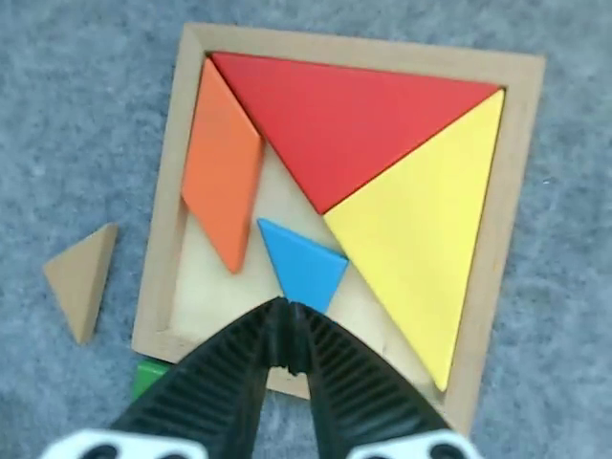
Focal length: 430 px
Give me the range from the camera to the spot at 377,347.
14.5 centimetres

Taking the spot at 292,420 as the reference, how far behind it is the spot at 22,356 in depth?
2.4 centimetres

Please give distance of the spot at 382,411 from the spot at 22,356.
16.5 centimetres

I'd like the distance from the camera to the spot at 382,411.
8.4 centimetres

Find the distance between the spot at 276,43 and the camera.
14.5 centimetres

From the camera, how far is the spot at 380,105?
13.8 centimetres

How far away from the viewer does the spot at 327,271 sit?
14.3 centimetres

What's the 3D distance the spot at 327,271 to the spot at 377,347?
3.1 centimetres

